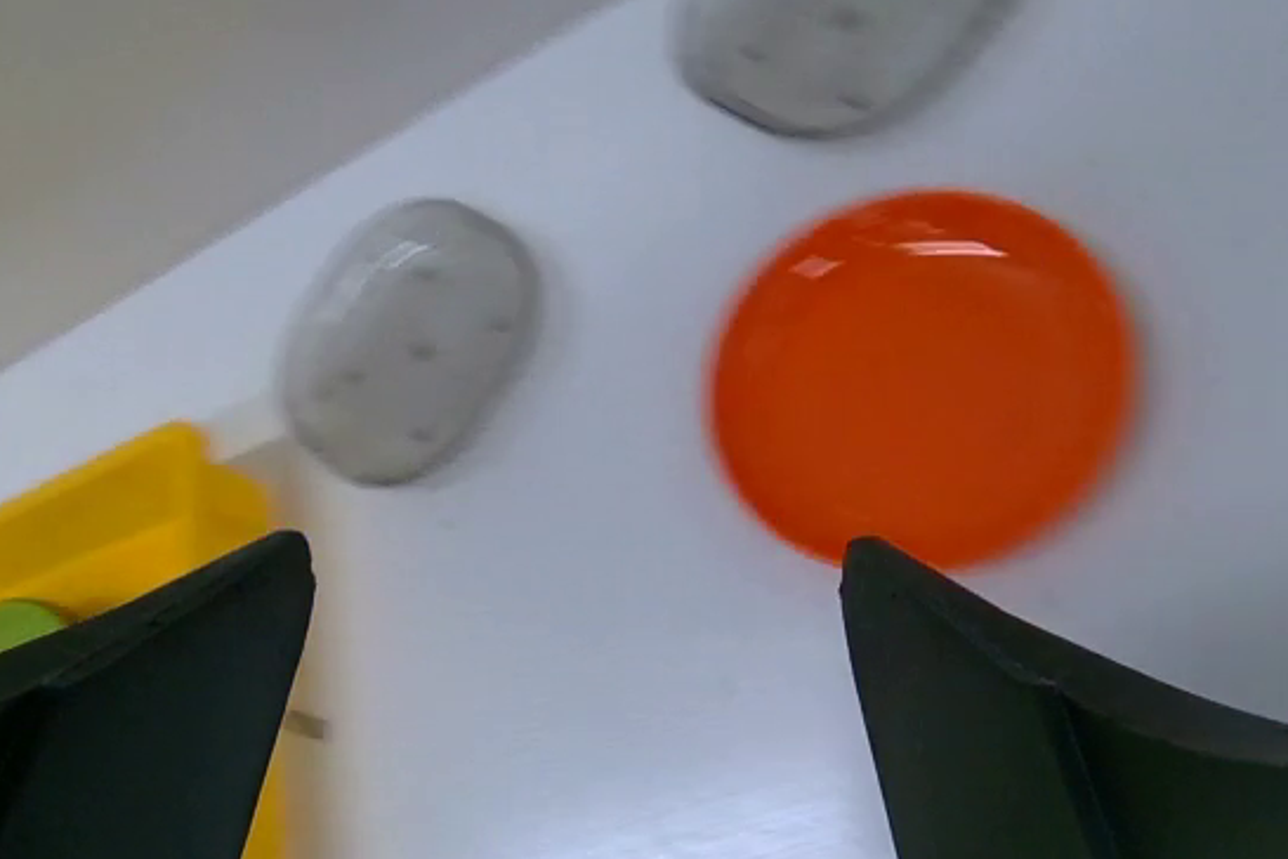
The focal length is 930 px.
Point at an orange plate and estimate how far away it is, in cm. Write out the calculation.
Location: (925, 362)
Edges: (713, 378), (1133, 378)
Apparent span = 1133 - 713 = 420 px
Actual span: about 14.9 cm
Depth = focal length * actual span / apparent span = 930 * 14.9 / 420 = 33.0 cm
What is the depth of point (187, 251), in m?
0.573
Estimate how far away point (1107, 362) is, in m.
0.313
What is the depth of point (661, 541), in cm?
37.6
